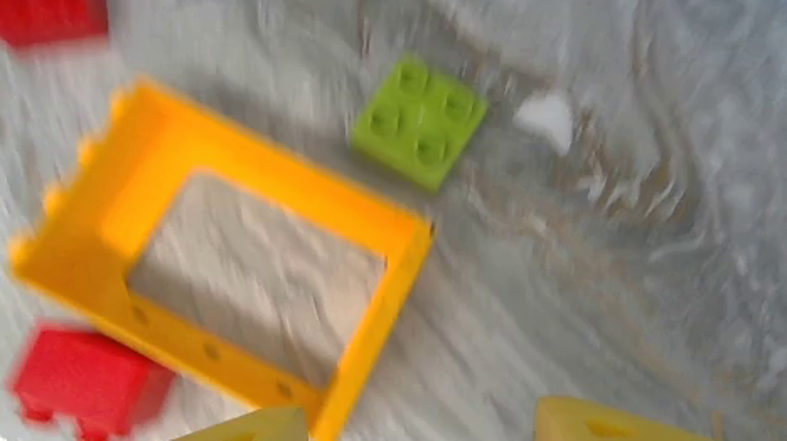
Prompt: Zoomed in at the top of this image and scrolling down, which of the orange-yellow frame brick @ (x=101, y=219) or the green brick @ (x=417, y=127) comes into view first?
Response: the green brick

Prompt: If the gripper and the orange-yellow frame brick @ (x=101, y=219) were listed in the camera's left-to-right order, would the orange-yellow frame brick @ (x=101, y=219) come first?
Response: yes

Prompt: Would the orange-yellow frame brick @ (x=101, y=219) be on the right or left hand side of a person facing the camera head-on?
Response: right

